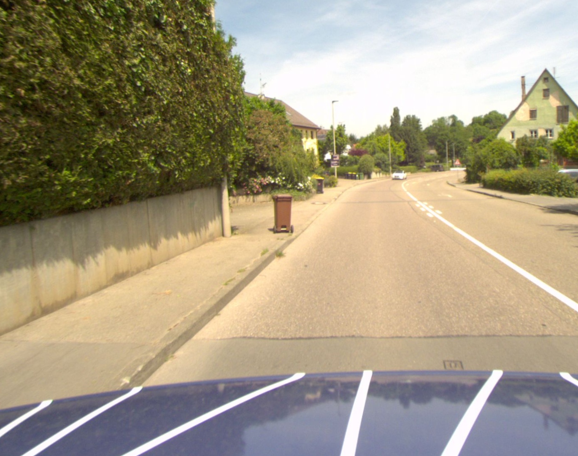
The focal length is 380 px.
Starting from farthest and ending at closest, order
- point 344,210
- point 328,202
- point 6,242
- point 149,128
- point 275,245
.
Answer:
point 328,202 → point 344,210 → point 275,245 → point 149,128 → point 6,242

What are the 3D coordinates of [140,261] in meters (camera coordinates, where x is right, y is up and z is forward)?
(-2.00, -0.43, 6.12)

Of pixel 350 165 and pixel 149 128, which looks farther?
pixel 350 165

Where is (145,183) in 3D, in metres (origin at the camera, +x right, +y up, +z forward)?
(-1.81, 0.62, 5.56)

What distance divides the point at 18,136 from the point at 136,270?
2.69 metres

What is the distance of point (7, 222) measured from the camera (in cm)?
405

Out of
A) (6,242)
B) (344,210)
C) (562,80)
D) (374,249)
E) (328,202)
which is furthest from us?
(562,80)

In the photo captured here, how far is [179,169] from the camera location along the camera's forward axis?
6.43 metres

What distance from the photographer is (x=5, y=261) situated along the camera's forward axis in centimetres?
414

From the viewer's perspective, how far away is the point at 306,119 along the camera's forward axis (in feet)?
192

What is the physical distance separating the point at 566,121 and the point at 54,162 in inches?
1636

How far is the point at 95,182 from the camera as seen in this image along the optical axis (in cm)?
485

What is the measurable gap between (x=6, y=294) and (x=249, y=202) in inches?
662

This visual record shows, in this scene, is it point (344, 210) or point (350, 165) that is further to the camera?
point (350, 165)

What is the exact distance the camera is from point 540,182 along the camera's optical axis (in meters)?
17.4

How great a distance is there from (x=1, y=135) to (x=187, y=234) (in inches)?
159

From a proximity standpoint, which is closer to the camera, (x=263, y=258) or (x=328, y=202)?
(x=263, y=258)

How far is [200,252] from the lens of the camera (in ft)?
26.3

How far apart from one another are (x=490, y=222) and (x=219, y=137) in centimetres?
708

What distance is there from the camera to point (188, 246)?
7525mm

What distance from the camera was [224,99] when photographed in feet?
24.8

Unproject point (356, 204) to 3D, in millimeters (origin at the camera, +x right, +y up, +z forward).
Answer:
(3532, 1192, 19181)

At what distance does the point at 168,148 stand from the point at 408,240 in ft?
15.9
